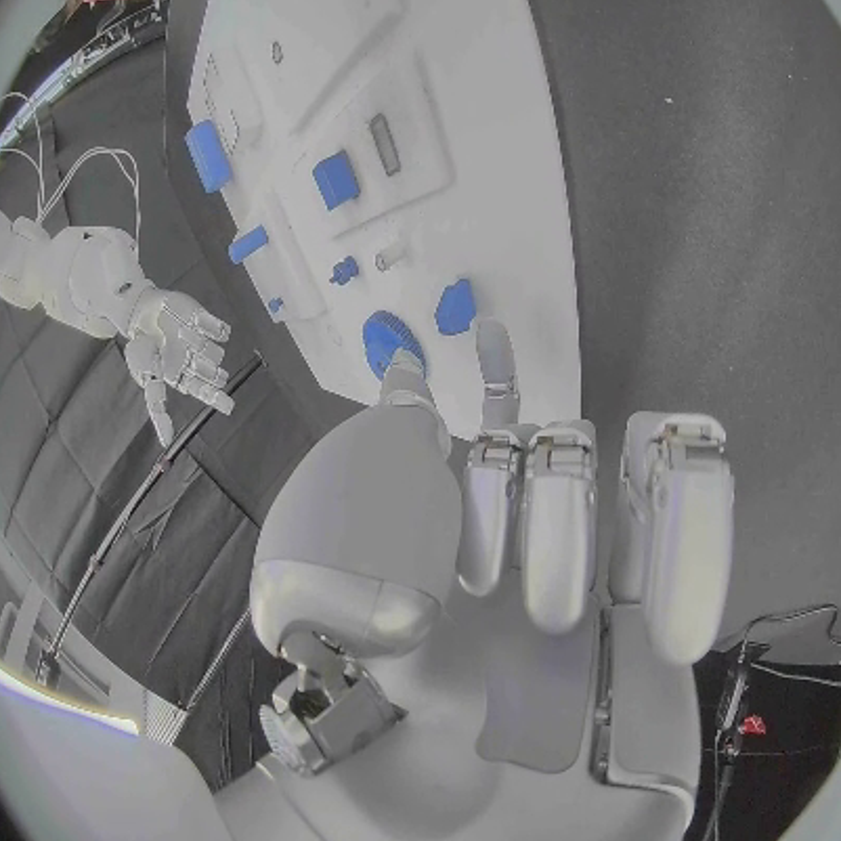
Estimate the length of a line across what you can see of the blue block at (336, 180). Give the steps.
Real size ≈ 2.0 cm
Edges: (327, 159), (344, 199)
Size in the image = √((344 - 327)² + (199 - 159)²) = 43 px
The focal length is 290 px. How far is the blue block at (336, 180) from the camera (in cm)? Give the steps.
Depth = focal length · real size / size in the image = 290 · 2.0 / 43 = 13.5 cm
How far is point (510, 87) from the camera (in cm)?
8.1
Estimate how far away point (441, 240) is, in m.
0.14
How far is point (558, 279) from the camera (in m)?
0.12
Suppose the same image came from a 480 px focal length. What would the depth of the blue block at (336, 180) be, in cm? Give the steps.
Depth = focal length · real size / size in the image = 480 · 2.0 / 43 = 22.3 cm
